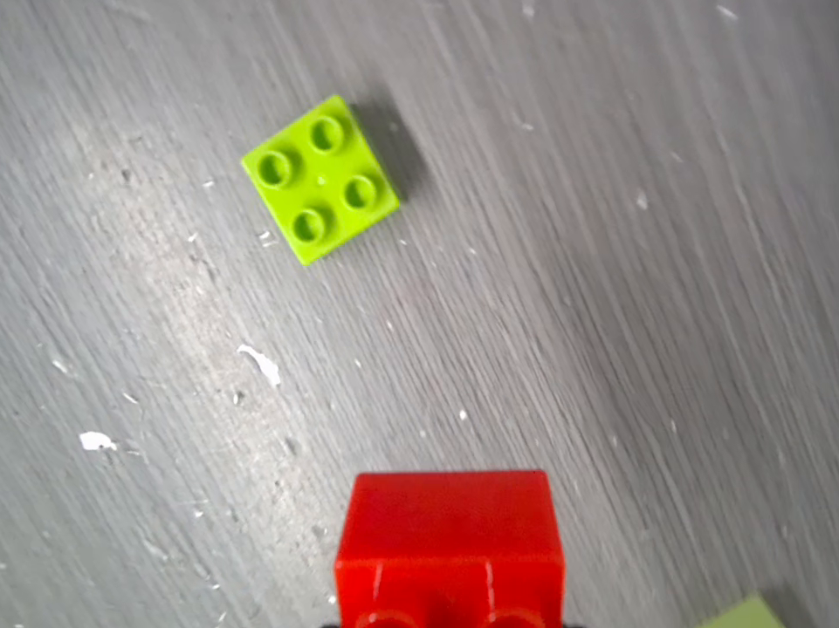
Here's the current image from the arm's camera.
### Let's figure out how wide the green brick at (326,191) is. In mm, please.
Best guess: 31 millimeters.

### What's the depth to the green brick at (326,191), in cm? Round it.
About 16 centimeters from the camera.

